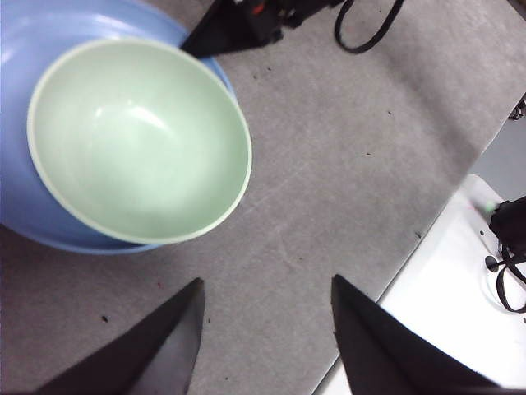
claw alignment to the green bowl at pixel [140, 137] (metres) = 0.100 to the left / 0.014 up
Fingers up or down in cam image for the blue plate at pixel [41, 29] = up
the blue plate offset from gripper (L/R) (metres) = 0.165 to the left
camera depth of the green bowl (metres) = 0.288
jaw tips to the blue plate forward along the approach axis (metres) = 0.189
